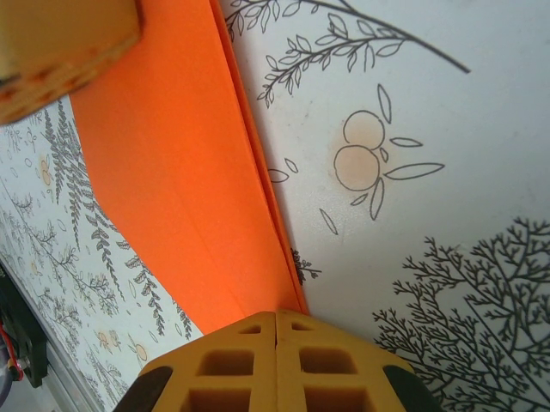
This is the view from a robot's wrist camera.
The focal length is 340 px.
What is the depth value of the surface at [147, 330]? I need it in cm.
14.9cm
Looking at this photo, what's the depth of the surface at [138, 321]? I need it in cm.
15.1cm
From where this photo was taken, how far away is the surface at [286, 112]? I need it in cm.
7.7cm
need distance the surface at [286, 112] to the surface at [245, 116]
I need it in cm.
1.2cm
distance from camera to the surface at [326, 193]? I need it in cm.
7.6cm
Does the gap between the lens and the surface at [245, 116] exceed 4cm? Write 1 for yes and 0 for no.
1
